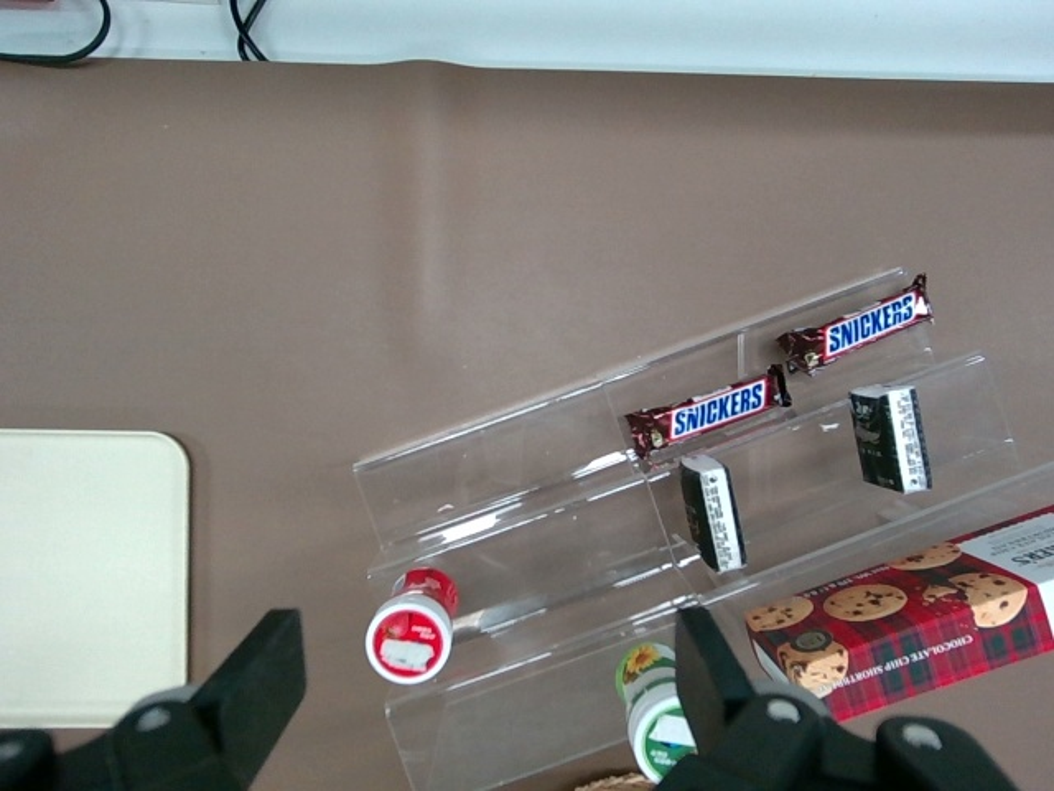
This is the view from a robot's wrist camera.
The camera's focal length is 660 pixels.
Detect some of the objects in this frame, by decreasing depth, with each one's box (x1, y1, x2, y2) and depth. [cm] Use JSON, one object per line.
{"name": "clear plastic tray", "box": [354, 269, 932, 550], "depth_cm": 58.1}
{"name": "chocolate bar", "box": [777, 274, 934, 376], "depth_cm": 52.4}
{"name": "chocolate bar", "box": [624, 364, 792, 458], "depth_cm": 49.5}
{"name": "chocolate bar", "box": [850, 386, 932, 493], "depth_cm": 44.4}
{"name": "chocolate bar", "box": [680, 455, 746, 573], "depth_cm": 43.4}
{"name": "white bottle red lid", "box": [366, 569, 458, 684], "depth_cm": 40.3}

